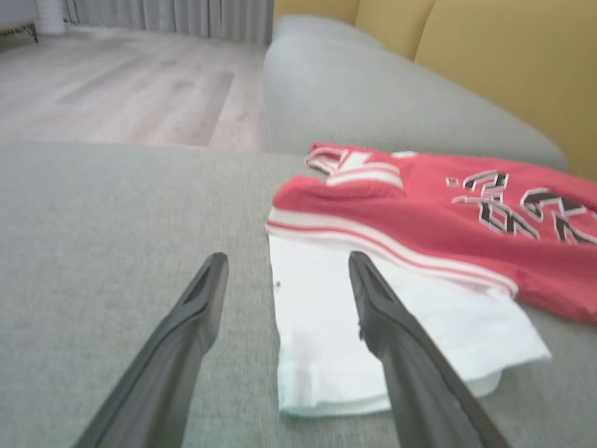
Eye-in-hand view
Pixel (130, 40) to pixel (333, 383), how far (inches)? 124.6
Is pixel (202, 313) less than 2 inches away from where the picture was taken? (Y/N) N
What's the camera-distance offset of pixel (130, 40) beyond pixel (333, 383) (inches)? 92.4
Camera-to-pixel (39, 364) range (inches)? 4.8
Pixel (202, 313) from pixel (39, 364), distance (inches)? 4.2
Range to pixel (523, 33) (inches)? 32.9
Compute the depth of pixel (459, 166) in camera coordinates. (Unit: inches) 13.5
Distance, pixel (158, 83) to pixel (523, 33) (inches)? 64.5
